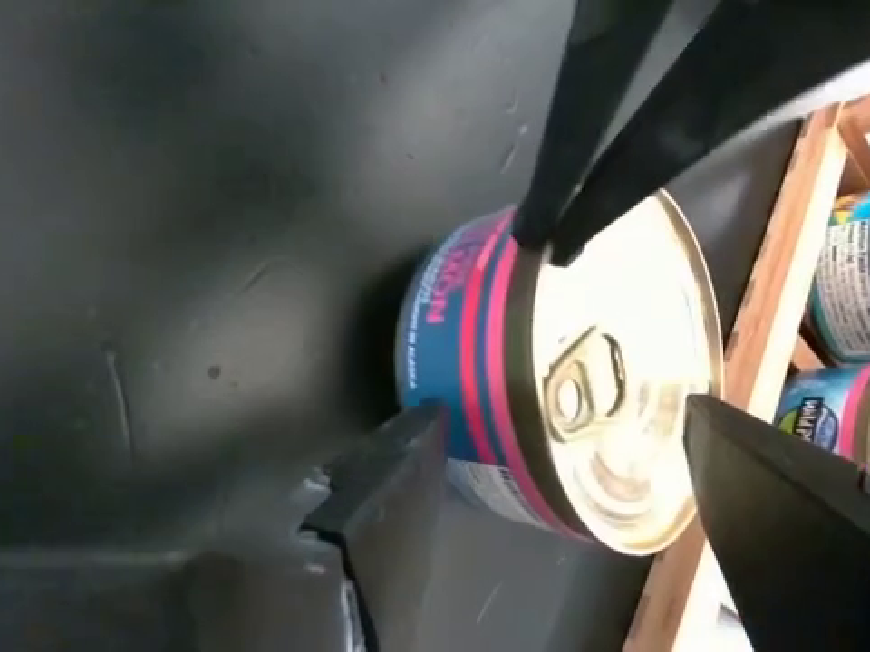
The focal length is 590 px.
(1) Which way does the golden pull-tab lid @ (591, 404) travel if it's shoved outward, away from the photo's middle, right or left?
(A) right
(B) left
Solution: A
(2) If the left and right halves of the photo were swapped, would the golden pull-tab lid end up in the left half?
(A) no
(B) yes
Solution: B
